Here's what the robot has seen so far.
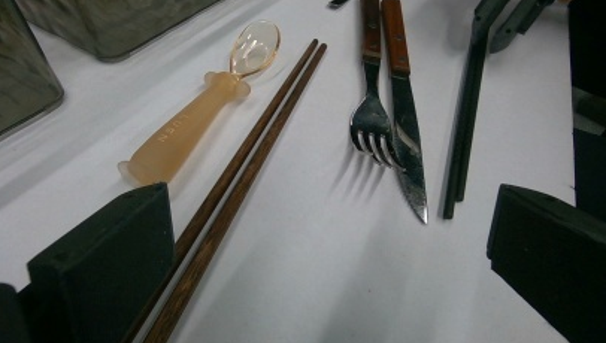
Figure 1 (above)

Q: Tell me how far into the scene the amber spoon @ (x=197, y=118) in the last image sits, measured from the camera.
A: Roughly 155 mm from the viewpoint.
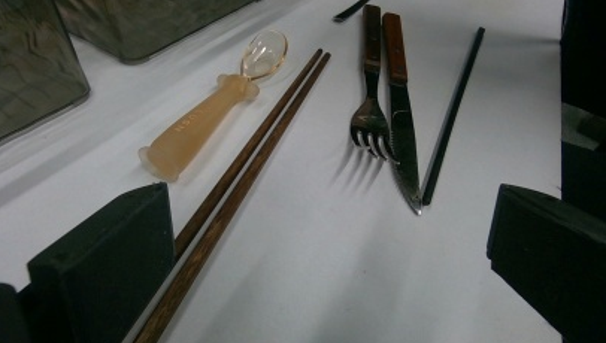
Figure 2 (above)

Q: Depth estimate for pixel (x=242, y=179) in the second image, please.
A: I'd say 159 mm.
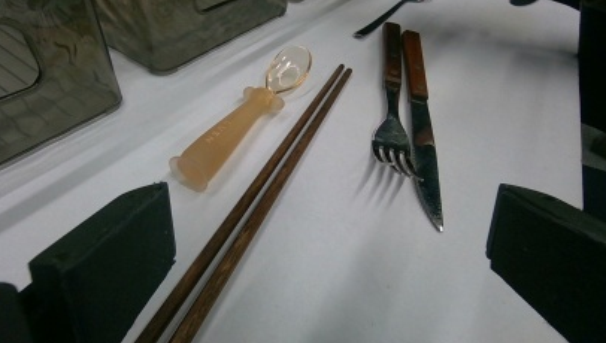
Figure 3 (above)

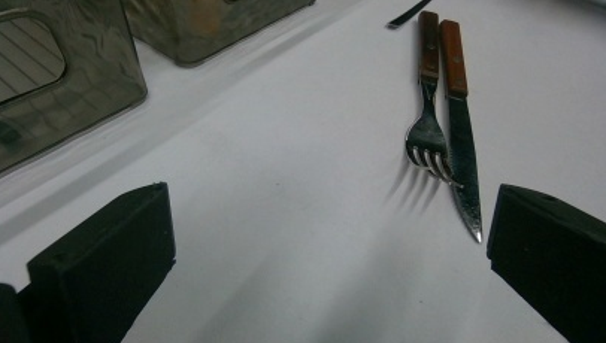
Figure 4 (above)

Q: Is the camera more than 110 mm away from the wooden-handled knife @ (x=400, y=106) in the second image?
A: Yes
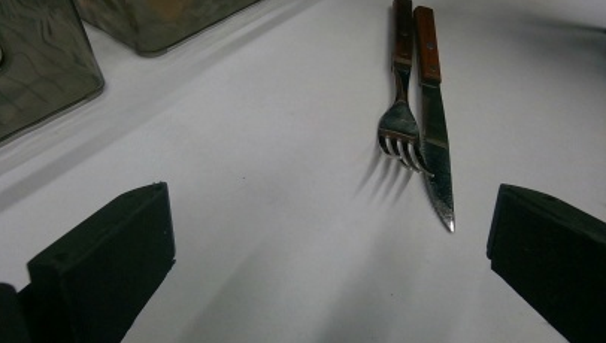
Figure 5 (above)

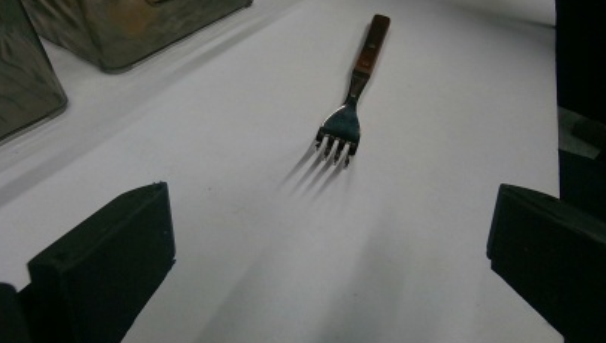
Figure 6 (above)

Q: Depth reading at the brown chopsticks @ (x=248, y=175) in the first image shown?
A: The depth is 152 mm.
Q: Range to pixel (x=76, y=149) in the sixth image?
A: Depth: 157 mm.
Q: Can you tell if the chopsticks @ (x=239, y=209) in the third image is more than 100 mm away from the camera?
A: Yes
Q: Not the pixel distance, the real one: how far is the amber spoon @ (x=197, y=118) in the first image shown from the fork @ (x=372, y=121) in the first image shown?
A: I get 95 mm.
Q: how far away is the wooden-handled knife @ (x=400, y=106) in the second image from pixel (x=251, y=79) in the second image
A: 98 mm
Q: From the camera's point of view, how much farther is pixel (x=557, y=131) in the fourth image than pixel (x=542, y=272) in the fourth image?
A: The gap is 141 mm.
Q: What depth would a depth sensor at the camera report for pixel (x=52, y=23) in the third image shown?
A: That's 136 mm.
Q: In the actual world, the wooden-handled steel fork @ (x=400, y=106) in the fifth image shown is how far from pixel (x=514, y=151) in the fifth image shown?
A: About 72 mm, straight-line.
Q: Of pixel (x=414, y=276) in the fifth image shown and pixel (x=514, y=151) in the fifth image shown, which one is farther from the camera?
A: Looks like pixel (x=514, y=151) in the fifth image shown.
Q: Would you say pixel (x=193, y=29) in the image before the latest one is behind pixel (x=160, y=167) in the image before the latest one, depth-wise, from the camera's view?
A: Yes
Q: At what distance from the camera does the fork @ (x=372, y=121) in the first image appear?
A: It's 185 mm away.
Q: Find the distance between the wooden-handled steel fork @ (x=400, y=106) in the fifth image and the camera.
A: 194 mm or so.
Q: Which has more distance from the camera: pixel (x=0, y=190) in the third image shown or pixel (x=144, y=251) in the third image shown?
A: It's pixel (x=0, y=190) in the third image shown.
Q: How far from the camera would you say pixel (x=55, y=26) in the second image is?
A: That's 148 mm.
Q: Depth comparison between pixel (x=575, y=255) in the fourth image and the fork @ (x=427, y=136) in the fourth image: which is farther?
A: The fork @ (x=427, y=136) in the fourth image is further.
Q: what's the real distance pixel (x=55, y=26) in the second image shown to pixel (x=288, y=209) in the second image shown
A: Close to 137 mm.
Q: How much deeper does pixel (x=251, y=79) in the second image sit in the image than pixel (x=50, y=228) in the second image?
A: I'd say 74 mm.
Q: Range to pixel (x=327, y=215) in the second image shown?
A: About 156 mm.
